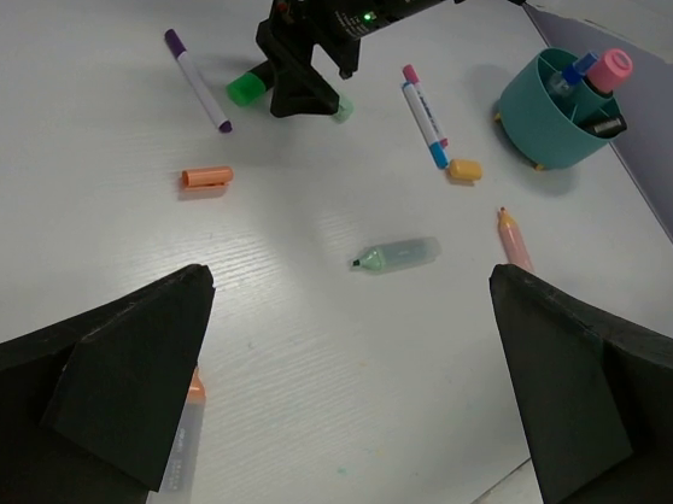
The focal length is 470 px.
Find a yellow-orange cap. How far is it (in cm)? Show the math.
Position in the image: (463, 170)
Edge pixels: (448, 168), (481, 172)
Span in the image = √((481 − 448)² + (172 − 168)²) = 33 px
Physical span ≈ 4.1 cm
Distance from the camera = focal length × physical span / span in the image = 470 × 4.1 / 33 = 58.4 cm
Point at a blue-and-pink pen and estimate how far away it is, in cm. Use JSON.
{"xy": [423, 118], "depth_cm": 57.3}
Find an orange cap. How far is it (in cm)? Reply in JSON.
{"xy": [206, 175], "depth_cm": 39.8}
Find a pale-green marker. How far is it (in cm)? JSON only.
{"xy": [398, 253], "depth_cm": 46.4}
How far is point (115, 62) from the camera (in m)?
0.424
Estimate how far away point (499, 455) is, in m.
0.426
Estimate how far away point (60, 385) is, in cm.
7.9
